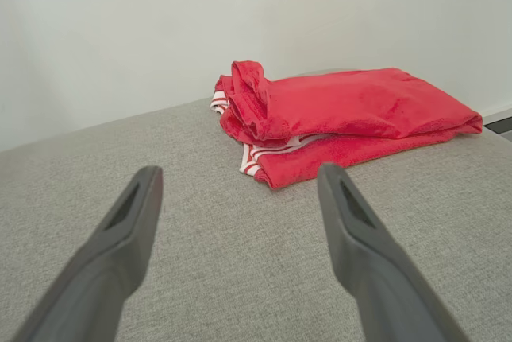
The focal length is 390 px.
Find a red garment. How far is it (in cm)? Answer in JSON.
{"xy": [343, 118], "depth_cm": 30.0}
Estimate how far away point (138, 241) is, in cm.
8.6
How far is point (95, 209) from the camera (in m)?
0.289
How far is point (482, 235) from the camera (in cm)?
23.3
